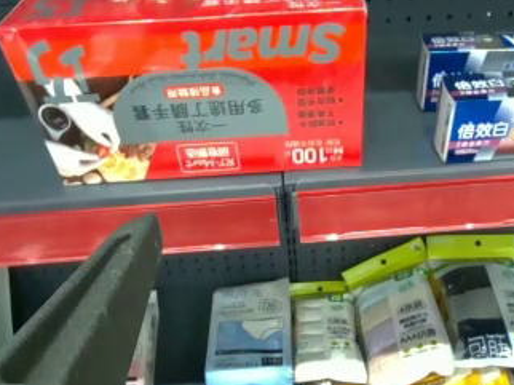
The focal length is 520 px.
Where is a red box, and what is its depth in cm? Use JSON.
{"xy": [185, 80], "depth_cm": 35.3}
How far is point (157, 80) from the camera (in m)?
0.35
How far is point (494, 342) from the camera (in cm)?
69.8
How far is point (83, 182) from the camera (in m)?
0.40
